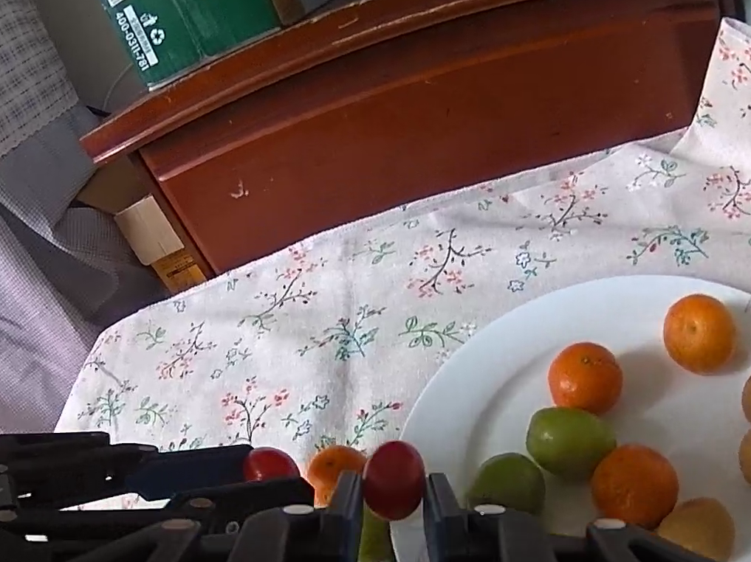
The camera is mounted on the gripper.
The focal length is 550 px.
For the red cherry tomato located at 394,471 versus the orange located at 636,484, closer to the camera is the red cherry tomato.
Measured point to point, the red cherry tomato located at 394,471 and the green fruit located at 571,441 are 4 inches apart.
